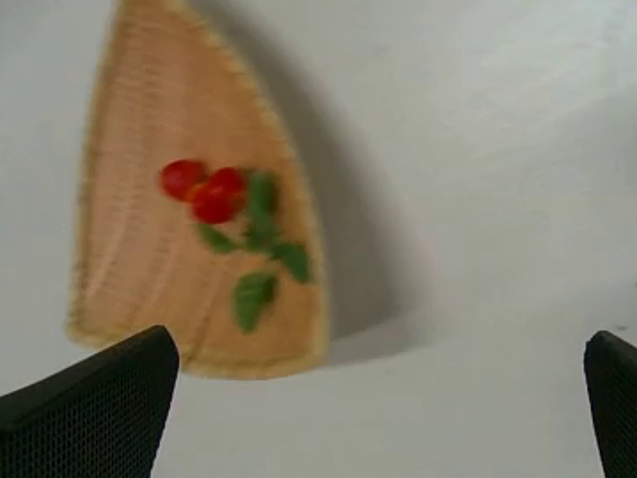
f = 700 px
Please give distance of the spot at pixel x=0, y=43 from the fruits at x=208, y=194. Measure in cm. Round it.
24 cm
Which is farther out, the bowl at x=144, y=272 or the spot at pixel x=373, y=306?
the bowl at x=144, y=272
Please estimate how far the spot at pixel x=401, y=420 lies from the bowl at x=144, y=272. Measure in cm. Round it.
19 cm
Give the 3D distance separating the spot at pixel x=373, y=306 and the spot at pixel x=84, y=15. Measure in cm. Round it.
26 cm
Tell which is farther away: the spot at pixel x=401, y=420 or the spot at pixel x=0, y=43.
the spot at pixel x=0, y=43
Please compute the straight-line distance between the spot at pixel x=426, y=338 and the spot at pixel x=132, y=68. Measure in cm. Round it.
22 cm
